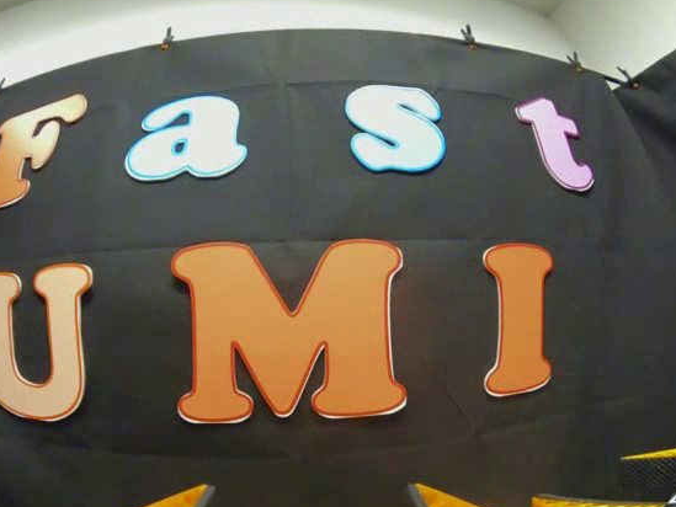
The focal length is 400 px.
From the look of it, the black cloth wall located at (309,454) is 548 mm from the camera.
The black cloth wall located at (309,454) and point (20,95) sit about 1092 mm from each other.
Relative to the camera, point (20,95) sits at a depth of 641 mm.
A string stretched from point (329,300) to point (79,473) would measure 568 mm.
